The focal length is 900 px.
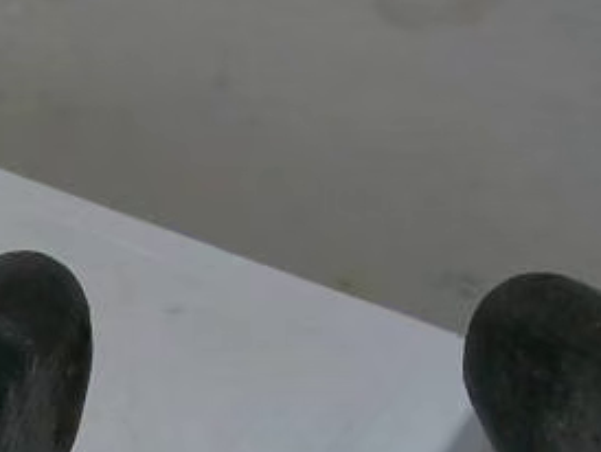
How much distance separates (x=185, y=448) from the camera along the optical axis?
30.4 cm

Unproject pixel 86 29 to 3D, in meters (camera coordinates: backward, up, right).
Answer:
(-0.606, 0.135, -0.147)

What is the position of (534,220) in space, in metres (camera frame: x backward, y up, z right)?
(-0.494, 0.003, 0.124)

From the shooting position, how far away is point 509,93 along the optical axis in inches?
18.79

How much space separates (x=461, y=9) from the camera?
1.559ft

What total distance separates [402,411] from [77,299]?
252 millimetres

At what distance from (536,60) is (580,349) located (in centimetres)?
40.2

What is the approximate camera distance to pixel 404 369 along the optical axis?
0.360 meters

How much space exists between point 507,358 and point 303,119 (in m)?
0.455

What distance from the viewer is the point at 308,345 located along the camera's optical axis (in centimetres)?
37.0

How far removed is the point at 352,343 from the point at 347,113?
0.192m

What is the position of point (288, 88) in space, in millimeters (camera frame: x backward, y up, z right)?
(-543, 83, -8)

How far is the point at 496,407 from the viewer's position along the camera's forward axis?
101mm

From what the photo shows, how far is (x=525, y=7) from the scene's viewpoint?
0.459m

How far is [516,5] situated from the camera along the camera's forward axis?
18.11 inches

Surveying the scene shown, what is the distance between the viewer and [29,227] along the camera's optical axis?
444 millimetres
